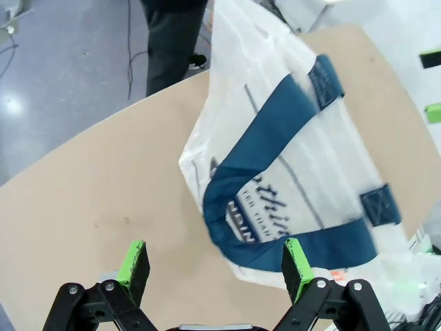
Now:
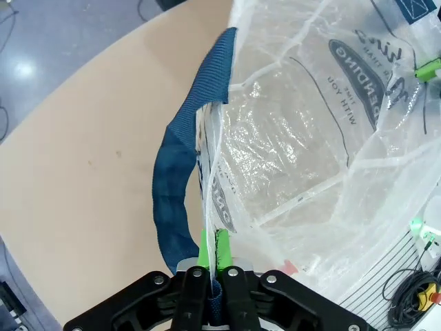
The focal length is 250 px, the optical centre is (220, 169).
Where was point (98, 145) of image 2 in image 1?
[106, 209]
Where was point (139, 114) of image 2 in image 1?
[149, 183]
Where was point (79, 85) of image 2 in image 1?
[89, 144]
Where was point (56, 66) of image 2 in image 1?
[49, 111]
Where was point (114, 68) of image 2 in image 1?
[126, 133]
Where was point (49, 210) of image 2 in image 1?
[48, 266]
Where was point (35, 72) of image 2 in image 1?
[27, 113]
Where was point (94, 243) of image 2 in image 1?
hidden
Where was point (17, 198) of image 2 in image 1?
[12, 248]
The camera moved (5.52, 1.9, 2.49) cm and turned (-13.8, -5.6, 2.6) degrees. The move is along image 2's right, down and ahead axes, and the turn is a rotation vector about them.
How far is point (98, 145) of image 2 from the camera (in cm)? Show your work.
Same point in image 1: (106, 209)
Lens distortion: too large to triangulate
Estimated depth ≈ 40.5 cm
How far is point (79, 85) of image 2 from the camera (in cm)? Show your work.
Same point in image 1: (89, 144)
Lens distortion: too large to triangulate
Estimated depth ≈ 39.9 cm
